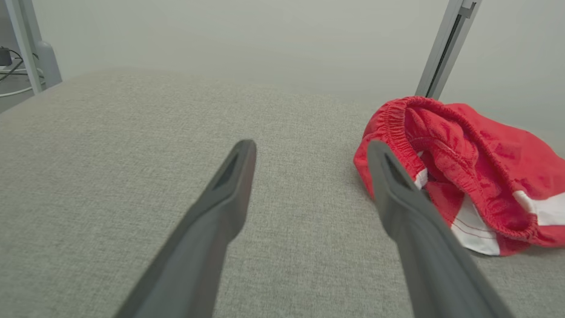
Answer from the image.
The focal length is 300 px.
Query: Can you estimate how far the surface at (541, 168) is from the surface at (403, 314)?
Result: That's roughly 7.6 inches.
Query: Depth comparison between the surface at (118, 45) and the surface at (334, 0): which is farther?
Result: The surface at (118, 45) is further.
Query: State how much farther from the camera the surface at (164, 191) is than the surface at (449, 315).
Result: 7.6 inches, approximately.
